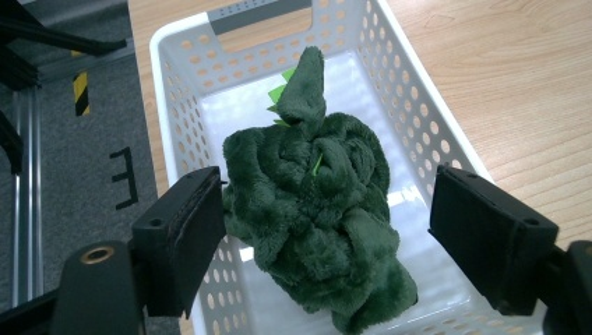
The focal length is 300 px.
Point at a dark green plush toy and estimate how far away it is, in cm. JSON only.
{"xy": [317, 210], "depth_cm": 15.4}
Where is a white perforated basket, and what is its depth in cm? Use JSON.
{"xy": [173, 90], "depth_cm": 22.5}
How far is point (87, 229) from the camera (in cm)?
88.8
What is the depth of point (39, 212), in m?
0.919
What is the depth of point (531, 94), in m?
0.262
